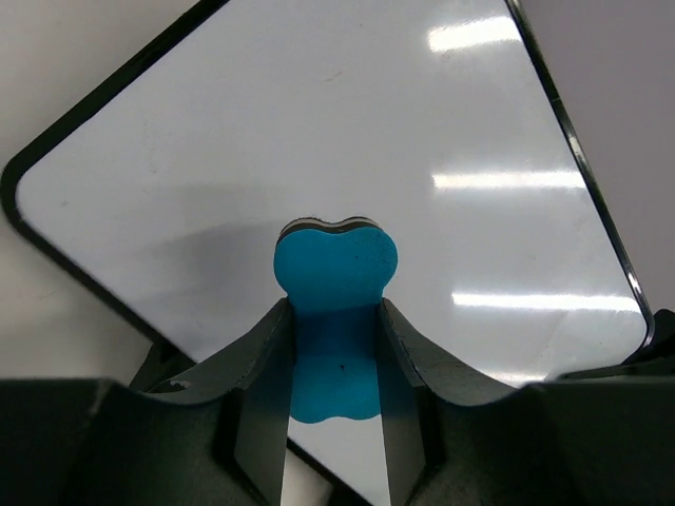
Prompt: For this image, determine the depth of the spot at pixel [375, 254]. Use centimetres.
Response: 13 centimetres

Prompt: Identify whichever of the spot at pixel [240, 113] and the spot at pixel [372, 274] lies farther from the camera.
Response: The spot at pixel [240, 113]

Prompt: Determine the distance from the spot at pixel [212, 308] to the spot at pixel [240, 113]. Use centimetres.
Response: 8 centimetres

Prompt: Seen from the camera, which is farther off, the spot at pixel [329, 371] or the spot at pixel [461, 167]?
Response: The spot at pixel [461, 167]

